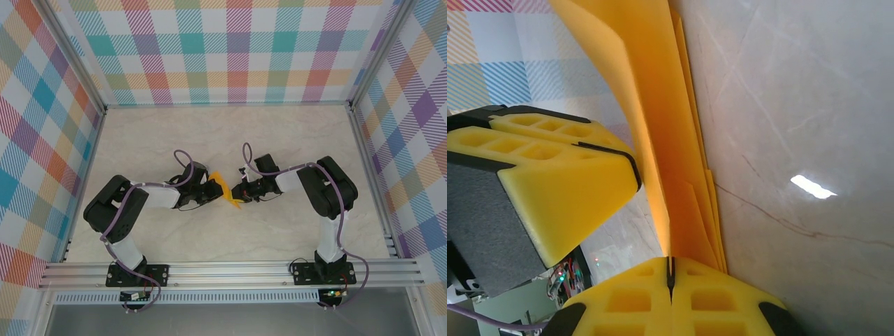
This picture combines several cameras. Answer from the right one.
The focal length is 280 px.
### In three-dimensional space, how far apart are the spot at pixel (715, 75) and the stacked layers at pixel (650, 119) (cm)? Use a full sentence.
The Euclidean distance from the spot at pixel (715, 75) to the stacked layers at pixel (650, 119) measures 2.3 cm.

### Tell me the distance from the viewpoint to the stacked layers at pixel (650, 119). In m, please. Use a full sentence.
Looking through the camera, the stacked layers at pixel (650, 119) is about 0.079 m away.

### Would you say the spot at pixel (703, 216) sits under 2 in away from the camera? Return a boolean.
False

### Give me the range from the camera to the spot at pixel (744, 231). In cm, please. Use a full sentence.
From the viewpoint of this photo, the spot at pixel (744, 231) is 6.9 cm away.

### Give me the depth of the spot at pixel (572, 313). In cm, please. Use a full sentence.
The distance between the lens and the spot at pixel (572, 313) is 5.9 cm.

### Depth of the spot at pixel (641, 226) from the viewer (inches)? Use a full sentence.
Measured from the camera, the spot at pixel (641, 226) is 5.4 in away.

